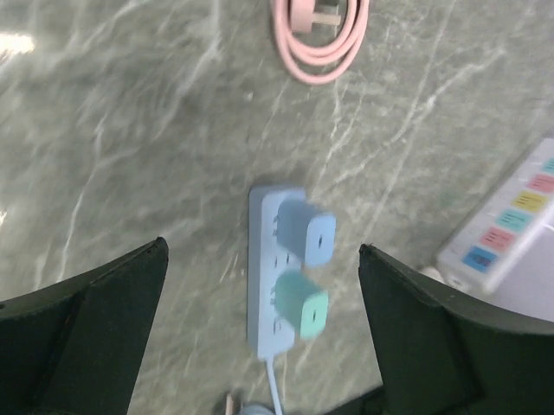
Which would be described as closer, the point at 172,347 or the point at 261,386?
the point at 172,347

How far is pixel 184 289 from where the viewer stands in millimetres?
291

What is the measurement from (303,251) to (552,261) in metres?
0.445

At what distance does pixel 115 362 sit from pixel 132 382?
1.8cm

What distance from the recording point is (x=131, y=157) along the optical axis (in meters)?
0.233

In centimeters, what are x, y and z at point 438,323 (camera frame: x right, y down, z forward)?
(3.7, 2.6, 7.7)

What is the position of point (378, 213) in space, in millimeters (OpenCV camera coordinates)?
(121, 4, 398)

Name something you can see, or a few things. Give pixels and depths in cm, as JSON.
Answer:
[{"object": "green plug", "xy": [304, 309], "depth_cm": 27.6}, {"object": "blue plug", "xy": [308, 234], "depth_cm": 25.2}]

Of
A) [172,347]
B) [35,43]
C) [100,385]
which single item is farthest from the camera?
[172,347]

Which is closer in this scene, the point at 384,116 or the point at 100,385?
the point at 100,385

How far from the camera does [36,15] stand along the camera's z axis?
18.4cm

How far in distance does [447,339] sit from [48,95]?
0.763ft

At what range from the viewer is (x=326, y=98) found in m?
0.305

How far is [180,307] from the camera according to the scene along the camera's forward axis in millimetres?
294

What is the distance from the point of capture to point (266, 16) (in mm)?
251

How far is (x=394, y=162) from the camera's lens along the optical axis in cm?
38.4

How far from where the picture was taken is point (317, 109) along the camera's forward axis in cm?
30.3

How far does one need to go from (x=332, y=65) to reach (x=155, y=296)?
0.249 meters
